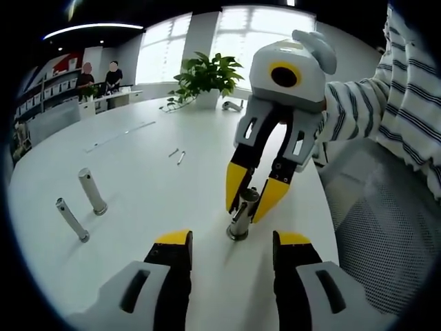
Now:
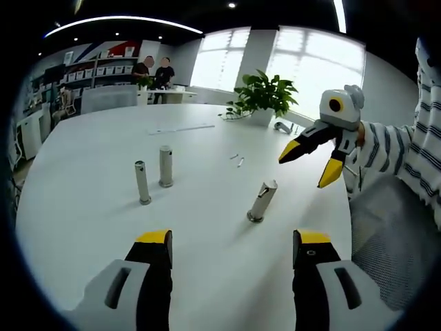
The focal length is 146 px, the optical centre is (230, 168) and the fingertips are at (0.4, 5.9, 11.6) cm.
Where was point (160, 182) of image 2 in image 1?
[94, 210]
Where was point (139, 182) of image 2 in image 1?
[68, 221]
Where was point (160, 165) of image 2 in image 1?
[86, 192]
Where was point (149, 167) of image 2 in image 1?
[78, 199]
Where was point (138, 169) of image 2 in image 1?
[59, 209]
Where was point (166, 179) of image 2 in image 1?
[98, 205]
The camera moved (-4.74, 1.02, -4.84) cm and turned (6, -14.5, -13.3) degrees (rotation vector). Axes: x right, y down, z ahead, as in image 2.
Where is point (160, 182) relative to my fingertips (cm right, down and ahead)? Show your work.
Same point in image 1: (94, 210)
Lens distortion: too large to triangulate
Depth ≈ 22.2 cm
Right of the camera ≈ -11.6 cm
Down from the camera ≈ 2.3 cm
Offset = (right, down, depth) − fingertips = (-11.6, 2.3, 22.2) − (0.4, 5.9, 11.6) = (-12.0, -3.6, 10.6) cm
Between the fingers? no
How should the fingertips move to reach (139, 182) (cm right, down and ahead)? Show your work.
Same point in image 1: (68, 221)
Lens distortion: too large to triangulate
Depth ≈ 15.9 cm
Right of the camera ≈ -11.6 cm
Down from the camera ≈ 1.8 cm
Offset = (right, down, depth) − fingertips = (-11.6, 1.8, 15.9) − (0.4, 5.9, 11.6) = (-12.0, -4.1, 4.3) cm
Between the fingers? no
